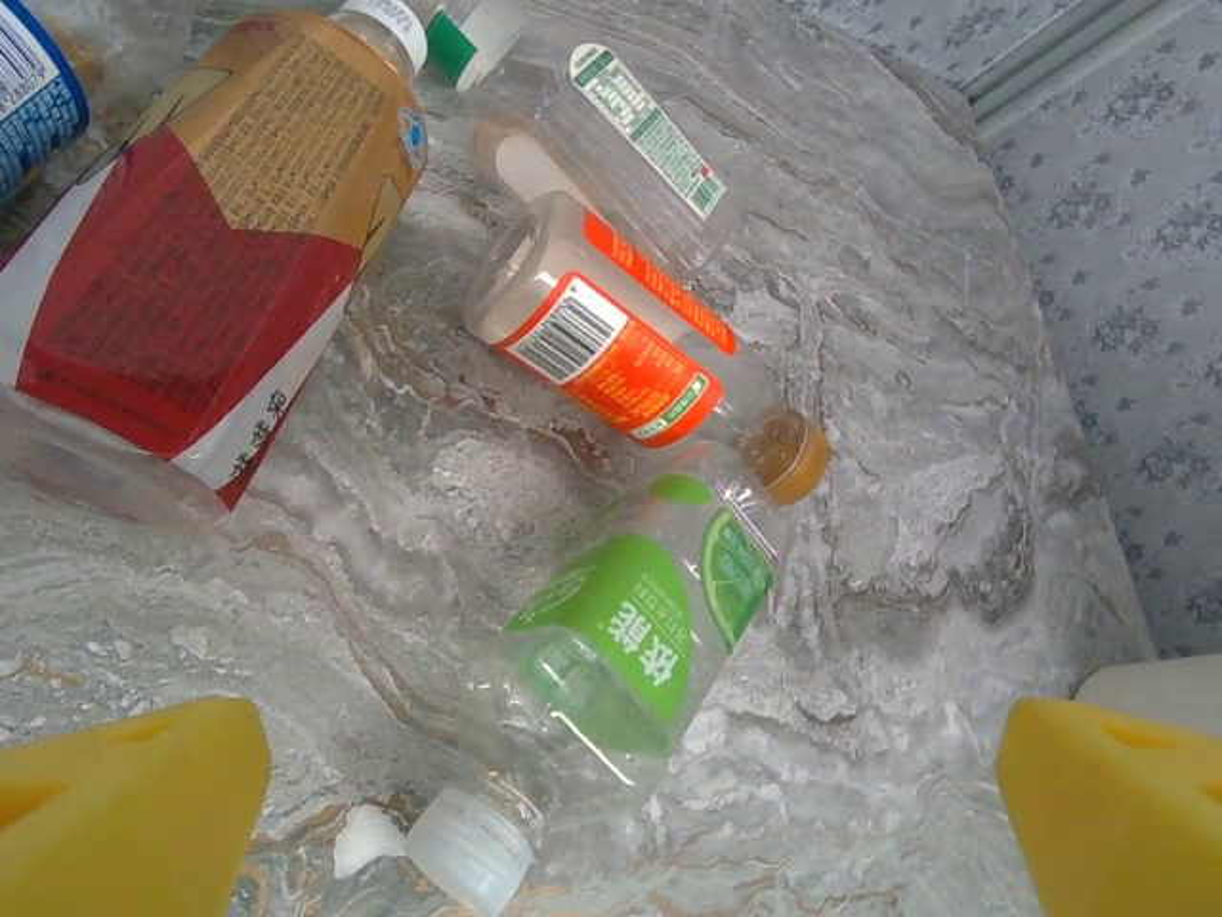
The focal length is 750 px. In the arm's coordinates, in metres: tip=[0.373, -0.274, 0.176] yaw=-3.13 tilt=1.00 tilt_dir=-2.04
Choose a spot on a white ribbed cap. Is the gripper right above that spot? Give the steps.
White ribbed cap: pixel (464, 845)
Going straight down, the gripper lands at: (304, 756)
Gap right in the picture ≈ 0.032 m
Gap up in the picture ≈ -0.021 m
Picture right, in the arm's axes = (cos(yaw), sin(yaw)) = (cos(-3.13), sin(-3.13)) = (-1.000, -0.012)
Picture up, in the arm's axes = (-sin(yaw), cos(yaw)) = (0.012, -1.000)
Move = gap right × picture right + gap up × picture up = 0.032 × (-1.000, -0.012) + (-0.021) × (0.012, -1.000) = (-0.032, 0.021) m
Goal = tip + move = (0.373, -0.274) + (-0.032, 0.021) = (0.341, -0.253) m
Length of the move = √((-0.032)² + 0.021²) = 0.038 m
Lined up (within 0.02 m)? 0.038 ≥ 0.02, so no
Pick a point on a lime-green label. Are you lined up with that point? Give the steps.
Lime-green label: pixel (736, 572)
Going straight down, the gripper lands at: (304, 756)
Gap right in the picture ≈ 0.114 m
Gap up in the picture ≈ 0.059 m
Picture right, in the arm's axes = (cos(yaw), sin(yaw)) = (cos(-3.13), sin(-3.13)) = (-1.000, -0.012)
Picture up, in the arm's axes = (-sin(yaw), cos(yaw)) = (0.012, -1.000)
Move = gap right × picture right + gap up × picture up = 0.114 × (-1.000, -0.012) + 0.059 × (0.012, -1.000) = (-0.113, -0.060) m
Goal = tip + move = (0.373, -0.274) + (-0.113, -0.060) = (0.260, -0.334) m
Length of the move = √((-0.113)² + (-0.060)²) = 0.128 m
Lined up (within 0.02 m)? 0.128 ≥ 0.02, so no
